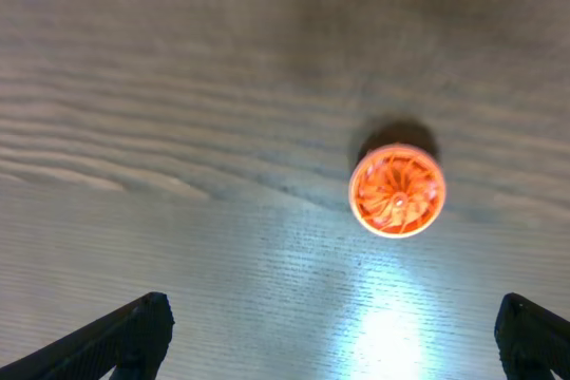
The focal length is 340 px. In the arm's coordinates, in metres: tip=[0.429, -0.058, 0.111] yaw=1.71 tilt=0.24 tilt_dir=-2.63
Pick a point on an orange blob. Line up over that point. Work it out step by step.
Orange blob: at (396, 186)
Spot straight below the gripper: (345, 199)
Gap right in the image ≈ 0.028 m
Gap up in the image ≈ 0.014 m
Image right, in the arm's axes = (cos(yaw), sin(yaw)) = (cos(1.71), sin(1.71)) = (-0.139, 0.990)
Image up, in the arm's axes = (-sin(yaw), cos(yaw)) = (-0.990, -0.139)
Move = gap right × image right + gap up × image up = 0.028 × (-0.139, 0.990) + 0.014 × (-0.990, -0.139) = (-0.018, 0.026) m
Goal = tip + move = (0.429, -0.058) + (-0.018, 0.026) = (0.411, -0.032) m
Distance to move = √((-0.018)² + 0.026²) = 0.032 m
Lined up before moving (within 0.02 m)? 0.032 ≥ 0.02, so no
